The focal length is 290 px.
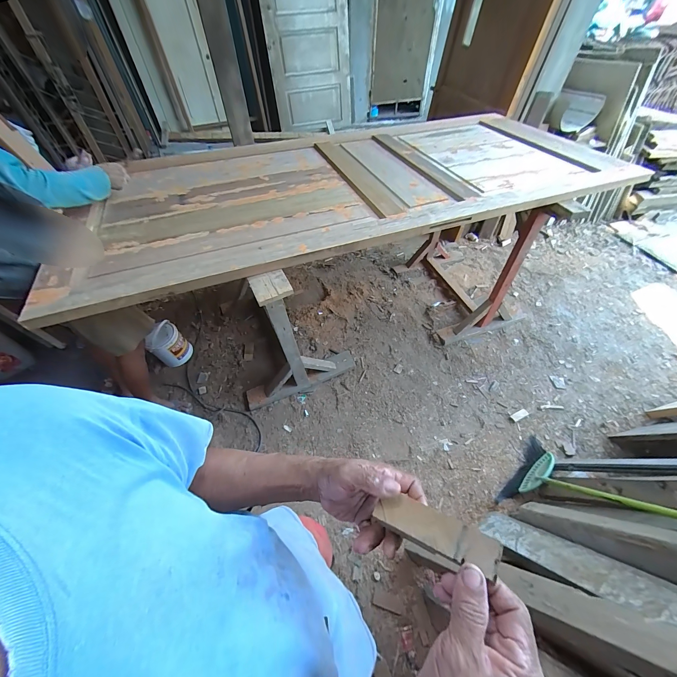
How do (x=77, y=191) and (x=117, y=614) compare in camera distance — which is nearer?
(x=117, y=614)

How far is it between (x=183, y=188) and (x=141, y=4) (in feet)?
5.303

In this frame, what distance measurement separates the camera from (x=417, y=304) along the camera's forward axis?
1.966 meters

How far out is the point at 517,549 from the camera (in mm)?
948

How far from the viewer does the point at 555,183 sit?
1.198 m

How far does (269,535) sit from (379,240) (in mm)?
861

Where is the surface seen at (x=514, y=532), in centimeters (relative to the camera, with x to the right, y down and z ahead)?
(62.1, 68.3, 101.9)

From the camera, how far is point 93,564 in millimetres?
172

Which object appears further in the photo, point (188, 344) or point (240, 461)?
point (188, 344)

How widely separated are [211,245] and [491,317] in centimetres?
155.0

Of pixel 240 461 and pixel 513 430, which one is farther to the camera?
pixel 513 430

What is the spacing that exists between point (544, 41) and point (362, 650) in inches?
111.86

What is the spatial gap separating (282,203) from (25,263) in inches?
31.11

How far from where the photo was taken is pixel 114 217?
101.6 cm

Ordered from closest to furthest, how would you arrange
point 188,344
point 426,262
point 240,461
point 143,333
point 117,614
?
point 117,614
point 240,461
point 143,333
point 188,344
point 426,262

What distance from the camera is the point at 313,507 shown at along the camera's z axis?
3.947 feet

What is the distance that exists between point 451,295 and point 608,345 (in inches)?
36.86

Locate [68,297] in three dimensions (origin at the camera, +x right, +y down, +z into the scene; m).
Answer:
(-0.715, -0.108, 0.765)

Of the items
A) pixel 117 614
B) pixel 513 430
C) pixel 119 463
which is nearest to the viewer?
pixel 117 614

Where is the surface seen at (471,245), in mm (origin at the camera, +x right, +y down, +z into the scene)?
(1117, -781, 2430)

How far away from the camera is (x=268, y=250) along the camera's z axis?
880 millimetres

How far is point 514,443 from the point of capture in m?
1.366

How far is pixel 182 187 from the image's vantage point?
112.4cm
